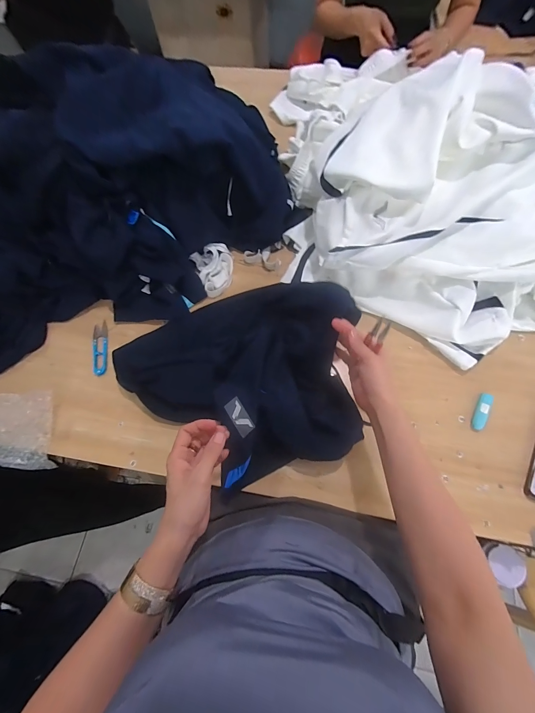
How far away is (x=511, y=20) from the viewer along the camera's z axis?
36.62 inches

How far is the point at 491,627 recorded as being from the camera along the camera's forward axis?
243 millimetres

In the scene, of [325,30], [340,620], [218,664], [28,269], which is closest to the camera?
[218,664]

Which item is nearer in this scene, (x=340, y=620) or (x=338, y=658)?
(x=338, y=658)

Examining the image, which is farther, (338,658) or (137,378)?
(137,378)

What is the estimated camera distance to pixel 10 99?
48.3cm

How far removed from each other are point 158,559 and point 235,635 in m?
0.129

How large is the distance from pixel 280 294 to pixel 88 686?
534 mm

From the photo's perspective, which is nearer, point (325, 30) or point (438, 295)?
point (438, 295)

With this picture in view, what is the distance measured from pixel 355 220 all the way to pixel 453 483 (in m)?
0.468

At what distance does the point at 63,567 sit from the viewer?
1.071 metres

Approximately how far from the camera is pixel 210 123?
0.485 meters

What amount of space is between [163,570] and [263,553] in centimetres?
11.4

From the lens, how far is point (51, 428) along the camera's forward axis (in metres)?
0.520

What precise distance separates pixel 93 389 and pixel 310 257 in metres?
0.501

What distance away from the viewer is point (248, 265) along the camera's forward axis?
652 mm

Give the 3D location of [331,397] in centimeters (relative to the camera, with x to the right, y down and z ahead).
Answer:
(10.6, 6.7, 48.8)

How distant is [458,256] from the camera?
1.618 feet

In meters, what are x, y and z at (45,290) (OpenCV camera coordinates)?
(-0.441, -0.131, 0.587)

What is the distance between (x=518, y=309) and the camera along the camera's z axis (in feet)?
1.854

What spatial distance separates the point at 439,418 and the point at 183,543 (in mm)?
443

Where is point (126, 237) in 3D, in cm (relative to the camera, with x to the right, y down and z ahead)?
(-25.8, -21.7, 54.0)

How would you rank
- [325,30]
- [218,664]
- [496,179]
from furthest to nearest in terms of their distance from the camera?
[325,30], [496,179], [218,664]
